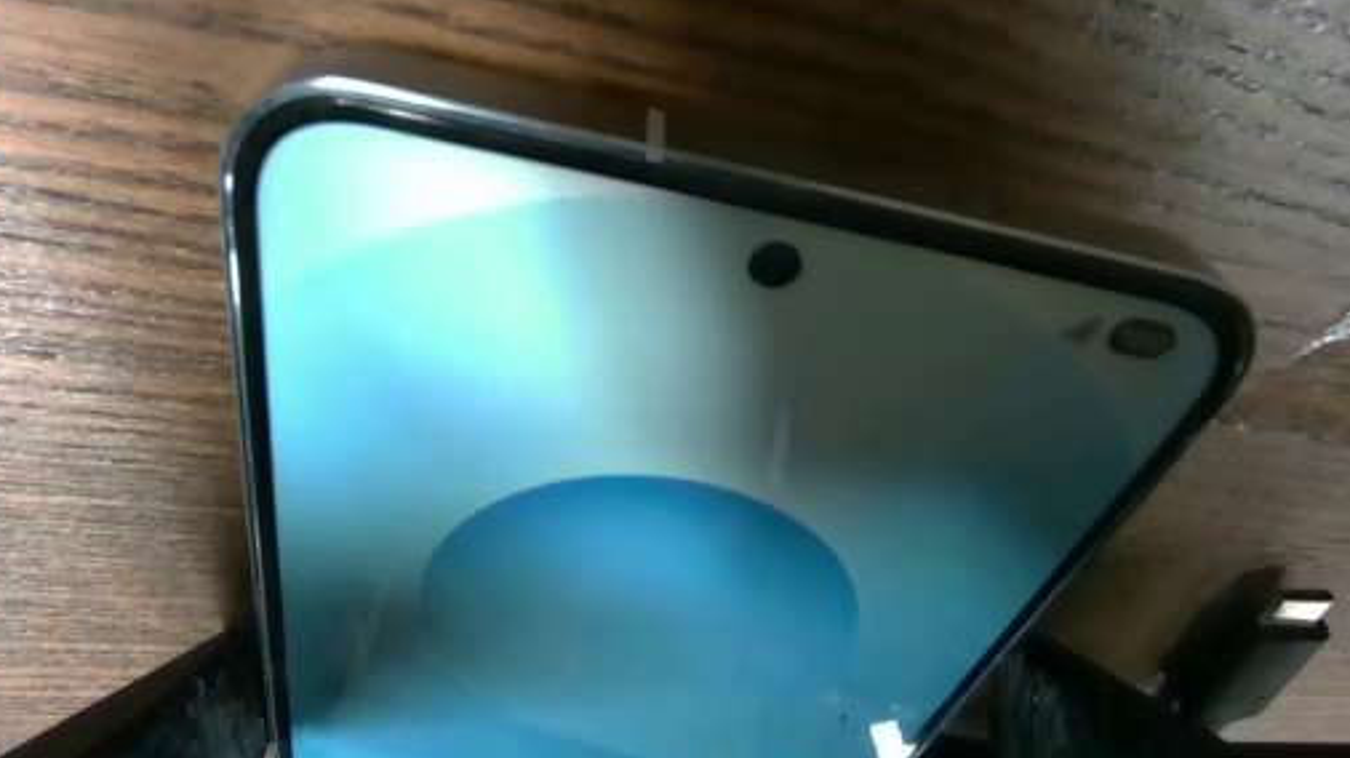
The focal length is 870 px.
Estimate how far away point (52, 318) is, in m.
0.066
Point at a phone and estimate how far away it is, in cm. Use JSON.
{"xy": [713, 423], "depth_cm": 7.2}
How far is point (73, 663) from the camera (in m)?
0.094
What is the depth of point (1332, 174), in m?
0.075
